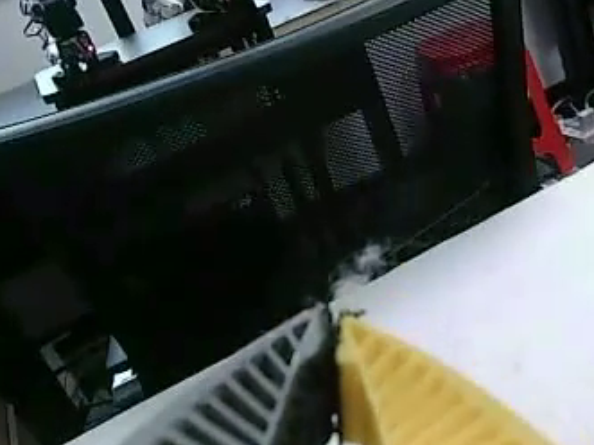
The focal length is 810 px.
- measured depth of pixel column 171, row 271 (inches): 27.2
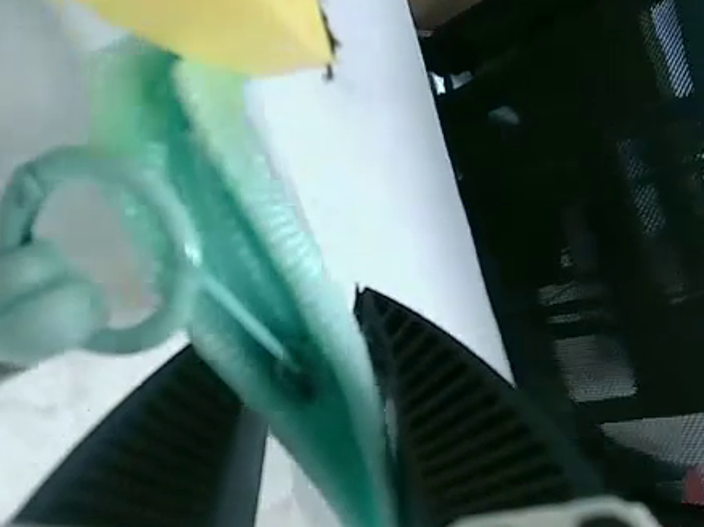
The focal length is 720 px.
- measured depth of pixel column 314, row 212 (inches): 16.9
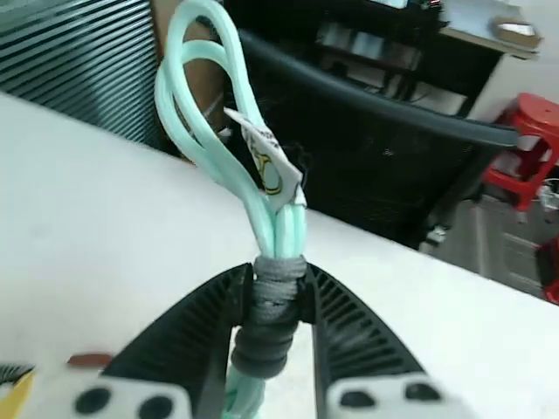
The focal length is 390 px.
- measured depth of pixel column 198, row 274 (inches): 18.8
